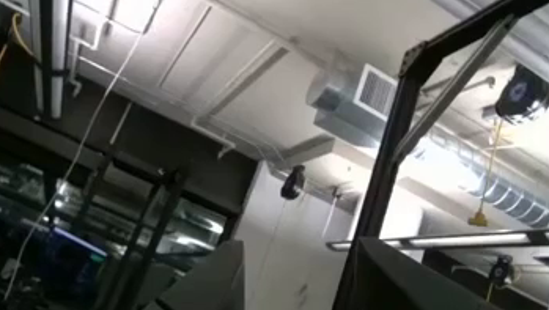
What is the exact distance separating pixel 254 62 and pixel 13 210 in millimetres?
2726

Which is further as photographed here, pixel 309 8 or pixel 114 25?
pixel 114 25

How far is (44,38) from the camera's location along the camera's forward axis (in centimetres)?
285.2

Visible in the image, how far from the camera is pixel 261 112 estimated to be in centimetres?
471.7

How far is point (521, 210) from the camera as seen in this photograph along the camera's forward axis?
3.61 m

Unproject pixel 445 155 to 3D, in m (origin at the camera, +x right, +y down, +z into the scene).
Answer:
(1.158, 0.003, 3.485)

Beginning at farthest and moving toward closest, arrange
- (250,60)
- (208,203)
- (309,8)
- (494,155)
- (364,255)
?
(208,203), (250,60), (494,155), (309,8), (364,255)

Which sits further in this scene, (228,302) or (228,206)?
(228,206)

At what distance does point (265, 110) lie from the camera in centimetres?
466.7

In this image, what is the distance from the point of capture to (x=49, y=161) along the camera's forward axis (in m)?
4.97

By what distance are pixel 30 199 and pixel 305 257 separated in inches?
114.67

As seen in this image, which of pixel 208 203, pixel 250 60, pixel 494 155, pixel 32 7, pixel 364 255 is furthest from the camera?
pixel 208 203

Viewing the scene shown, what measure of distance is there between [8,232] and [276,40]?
3114 millimetres

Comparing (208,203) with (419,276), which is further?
(208,203)

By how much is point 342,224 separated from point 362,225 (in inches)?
200.04

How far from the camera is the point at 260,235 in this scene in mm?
5576

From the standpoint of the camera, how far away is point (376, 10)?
9.671 feet

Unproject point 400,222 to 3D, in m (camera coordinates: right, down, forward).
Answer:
(1.216, 0.659, 4.958)

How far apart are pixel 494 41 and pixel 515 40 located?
4.969 feet

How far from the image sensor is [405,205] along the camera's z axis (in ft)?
16.46

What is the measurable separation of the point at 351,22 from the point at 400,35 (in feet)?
0.99

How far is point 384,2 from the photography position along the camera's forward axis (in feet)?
9.42

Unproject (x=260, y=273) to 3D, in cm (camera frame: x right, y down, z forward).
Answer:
(-15.6, 127.2, 544.5)
